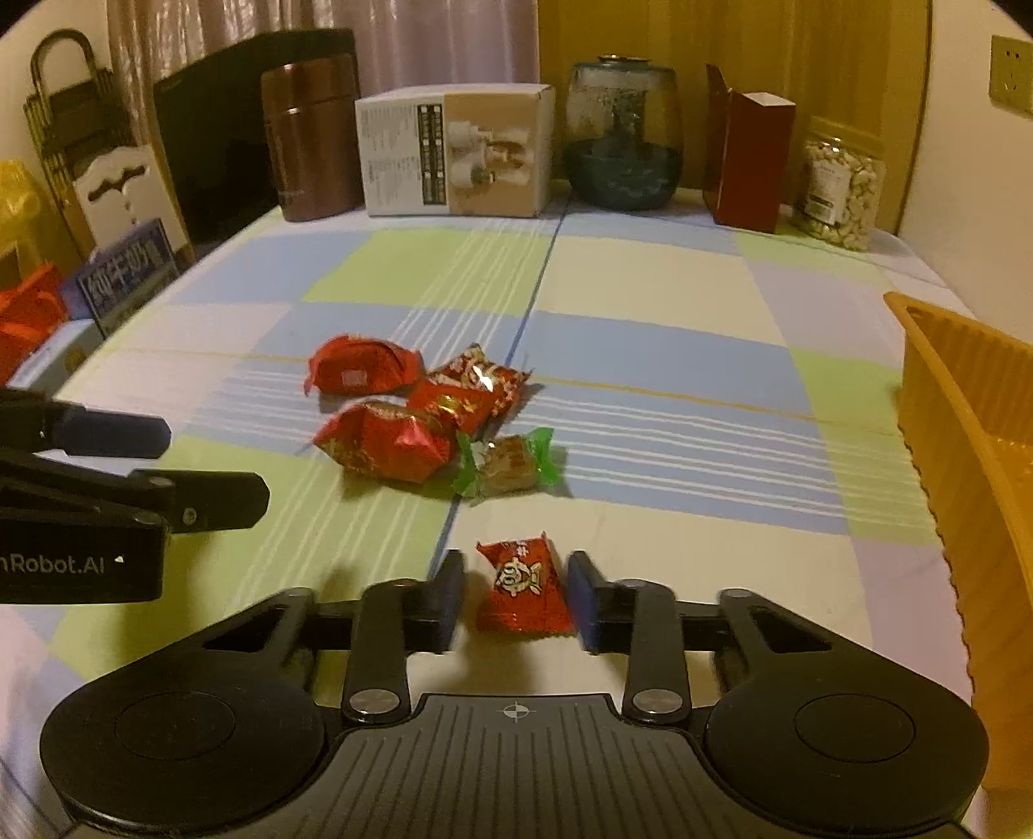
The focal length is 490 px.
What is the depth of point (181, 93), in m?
0.539
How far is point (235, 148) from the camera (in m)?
0.626
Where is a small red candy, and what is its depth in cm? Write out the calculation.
Location: (525, 601)
Opposite edges: (525, 540), (525, 634)
Span in pixels = 634 − 540 = 94 px
True span ≈ 3.2 cm
Distance from the camera = focal length × true span / span in pixels = 490 × 3.2 / 94 = 16.7 cm
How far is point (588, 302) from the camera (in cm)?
31.7
